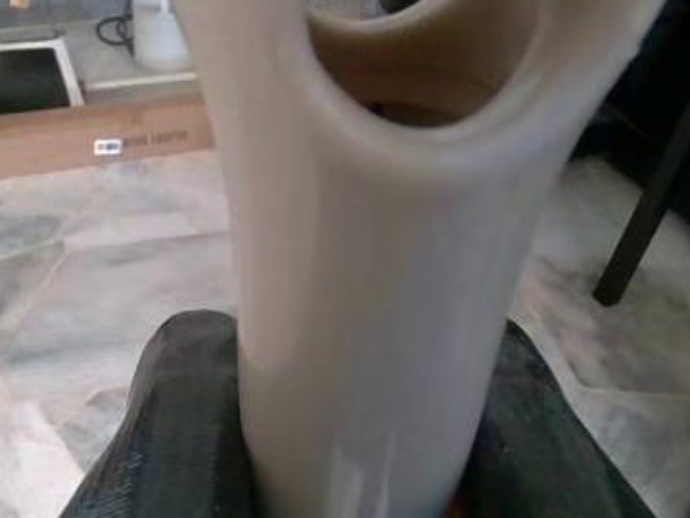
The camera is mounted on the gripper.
Which of these two is further from the camera: the spot at 664,162, the spot at 631,18?

the spot at 664,162

Which of these two is further from the camera: the spot at 296,440, the spot at 574,361?

the spot at 574,361

From where this photo was taken, how far away is the spot at 179,281?

118.8cm

So how far away from us is the spot at 666,185 in this picture?

114.5cm

please estimate depth for the spot at 623,277

125.5cm

